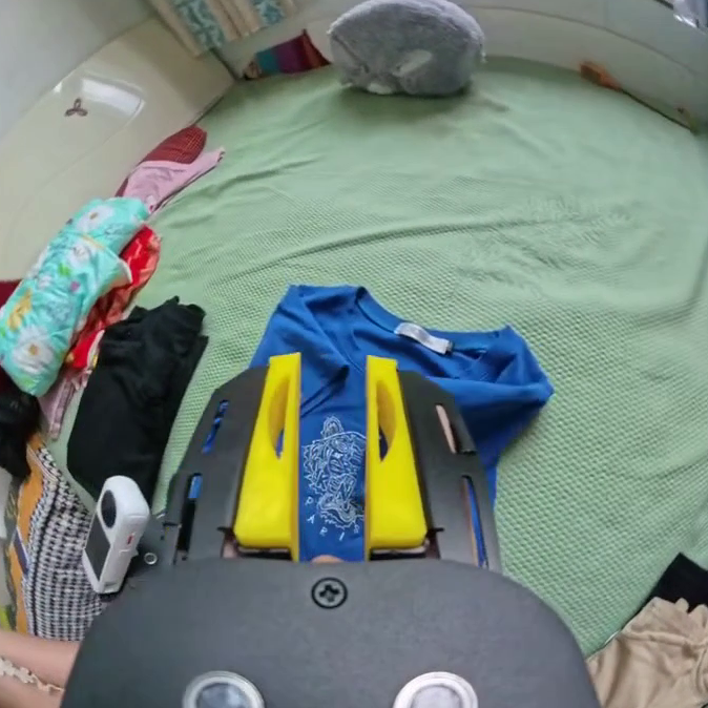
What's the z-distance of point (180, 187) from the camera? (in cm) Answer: about 70.1 cm
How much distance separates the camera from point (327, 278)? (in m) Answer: about 0.417 m
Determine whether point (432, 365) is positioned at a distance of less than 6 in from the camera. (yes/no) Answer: no
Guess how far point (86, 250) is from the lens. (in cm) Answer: about 48.7 cm
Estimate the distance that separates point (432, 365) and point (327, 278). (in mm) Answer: about 198 mm
